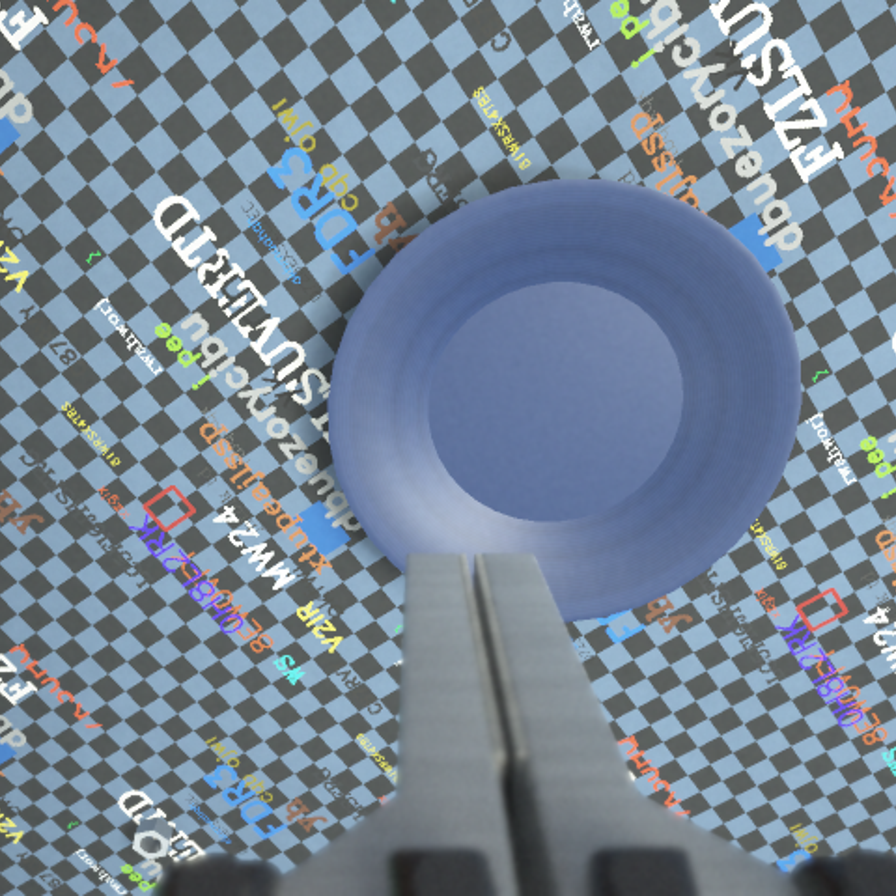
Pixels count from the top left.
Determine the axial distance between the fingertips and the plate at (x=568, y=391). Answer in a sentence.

The gripper's remaining advance to be level with the plate is 223 millimetres.

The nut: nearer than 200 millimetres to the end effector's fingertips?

No

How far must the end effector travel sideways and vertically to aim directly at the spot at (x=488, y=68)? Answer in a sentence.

The lateral and vertical move bringing the gripper in line with the spot at (x=488, y=68) is 27 millimetres right and 62 millimetres up.

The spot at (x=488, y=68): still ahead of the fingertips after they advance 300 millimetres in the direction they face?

No

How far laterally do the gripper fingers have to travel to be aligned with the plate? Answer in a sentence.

The lateral shift required before the jaws line up with the plate is 62 millimetres right.

